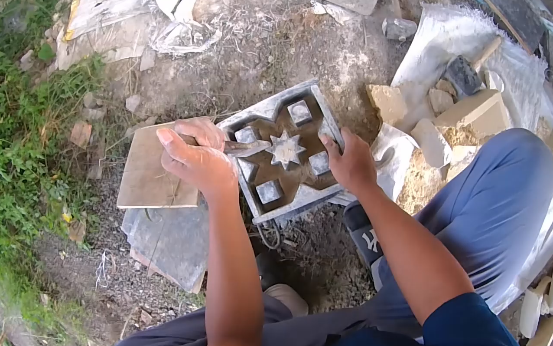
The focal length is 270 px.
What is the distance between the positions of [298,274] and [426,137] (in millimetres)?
469

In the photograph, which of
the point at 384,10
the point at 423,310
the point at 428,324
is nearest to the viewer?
the point at 428,324

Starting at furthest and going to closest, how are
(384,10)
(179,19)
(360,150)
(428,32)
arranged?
(179,19), (384,10), (428,32), (360,150)

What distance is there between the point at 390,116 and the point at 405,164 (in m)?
0.121

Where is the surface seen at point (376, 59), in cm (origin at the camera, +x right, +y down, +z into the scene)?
(26.5, -30.0, 62.2)

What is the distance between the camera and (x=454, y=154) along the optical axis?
22.21 inches

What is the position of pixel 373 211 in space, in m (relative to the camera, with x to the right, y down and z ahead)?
(0.163, 0.062, 0.422)

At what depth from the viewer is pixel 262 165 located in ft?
1.941

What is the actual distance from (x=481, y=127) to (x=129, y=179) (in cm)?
94.1

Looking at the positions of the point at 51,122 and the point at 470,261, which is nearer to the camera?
the point at 470,261

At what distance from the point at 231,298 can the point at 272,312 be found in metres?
0.243

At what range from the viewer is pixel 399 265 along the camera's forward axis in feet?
1.091

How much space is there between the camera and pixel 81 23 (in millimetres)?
785

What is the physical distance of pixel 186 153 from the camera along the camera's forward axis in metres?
0.261

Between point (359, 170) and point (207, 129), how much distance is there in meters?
0.289

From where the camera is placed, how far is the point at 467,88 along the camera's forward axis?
1.780ft

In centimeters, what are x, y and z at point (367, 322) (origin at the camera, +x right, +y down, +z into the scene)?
(16.2, 25.6, 39.4)

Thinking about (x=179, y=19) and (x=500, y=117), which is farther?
(x=179, y=19)

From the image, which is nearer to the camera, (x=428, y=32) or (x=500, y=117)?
(x=500, y=117)

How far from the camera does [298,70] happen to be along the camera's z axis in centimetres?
66.0

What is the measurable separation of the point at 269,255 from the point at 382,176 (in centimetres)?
34.4

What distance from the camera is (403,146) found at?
0.559 meters

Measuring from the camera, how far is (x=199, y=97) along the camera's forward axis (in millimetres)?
705
